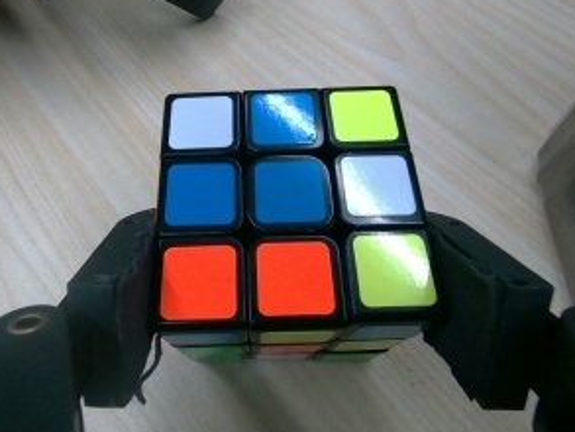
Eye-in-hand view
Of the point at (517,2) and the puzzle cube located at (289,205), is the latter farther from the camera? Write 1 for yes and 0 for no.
0
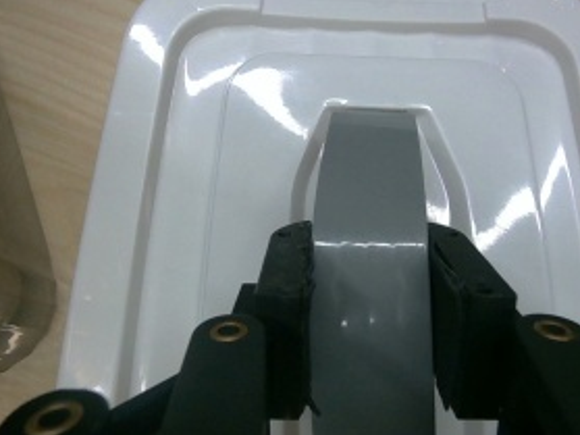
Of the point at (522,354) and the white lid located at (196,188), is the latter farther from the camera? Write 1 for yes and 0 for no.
1
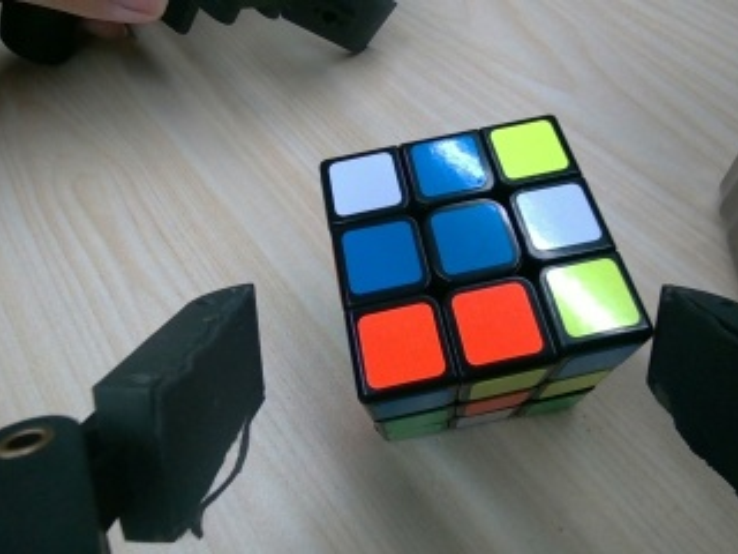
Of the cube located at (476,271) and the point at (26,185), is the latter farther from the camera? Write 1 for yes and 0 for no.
1
